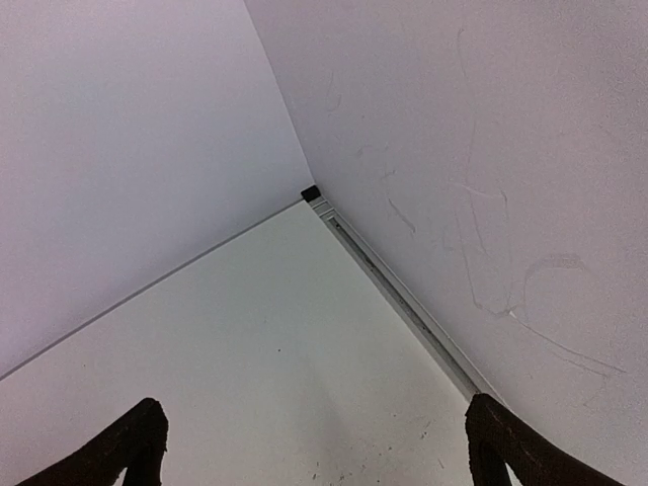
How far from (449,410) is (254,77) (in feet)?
1.648

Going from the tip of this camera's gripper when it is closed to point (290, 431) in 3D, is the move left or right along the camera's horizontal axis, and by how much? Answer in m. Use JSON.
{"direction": "left", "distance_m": 0.028}

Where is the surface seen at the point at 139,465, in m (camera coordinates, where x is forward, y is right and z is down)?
(0.074, -0.049, 0.061)

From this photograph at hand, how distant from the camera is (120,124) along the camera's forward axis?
0.441 m

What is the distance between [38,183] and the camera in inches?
16.81

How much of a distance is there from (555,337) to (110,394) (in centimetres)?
52.4

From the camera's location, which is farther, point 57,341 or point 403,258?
point 57,341

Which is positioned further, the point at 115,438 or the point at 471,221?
the point at 471,221

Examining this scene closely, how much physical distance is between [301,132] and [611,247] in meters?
0.472

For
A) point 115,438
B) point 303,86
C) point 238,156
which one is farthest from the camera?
point 238,156

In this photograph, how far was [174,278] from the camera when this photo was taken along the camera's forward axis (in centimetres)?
54.8

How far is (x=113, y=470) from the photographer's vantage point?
58mm

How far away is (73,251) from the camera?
0.507 m

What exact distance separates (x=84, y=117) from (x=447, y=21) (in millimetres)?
492

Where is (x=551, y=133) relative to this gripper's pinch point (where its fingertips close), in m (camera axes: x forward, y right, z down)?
(0.030, 0.100, -0.100)

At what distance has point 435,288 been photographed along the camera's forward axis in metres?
0.326

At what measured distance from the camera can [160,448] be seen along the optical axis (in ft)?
0.276

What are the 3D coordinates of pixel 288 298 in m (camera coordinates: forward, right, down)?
(0.443, -0.036, 0.070)

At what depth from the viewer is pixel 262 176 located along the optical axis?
1.896 feet

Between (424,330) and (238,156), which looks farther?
(238,156)

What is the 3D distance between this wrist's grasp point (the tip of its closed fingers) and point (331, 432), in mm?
242

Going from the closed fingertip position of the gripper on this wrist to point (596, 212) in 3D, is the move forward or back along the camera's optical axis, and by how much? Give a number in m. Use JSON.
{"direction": "forward", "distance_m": 0.023}

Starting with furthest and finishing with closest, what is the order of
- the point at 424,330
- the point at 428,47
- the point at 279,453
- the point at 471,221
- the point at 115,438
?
the point at 424,330
the point at 279,453
the point at 471,221
the point at 428,47
the point at 115,438

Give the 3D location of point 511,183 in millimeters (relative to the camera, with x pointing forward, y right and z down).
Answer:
(166, 105, -32)

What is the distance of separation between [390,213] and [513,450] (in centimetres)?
30.1

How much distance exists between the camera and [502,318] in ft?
0.762

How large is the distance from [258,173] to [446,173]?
40.0 centimetres
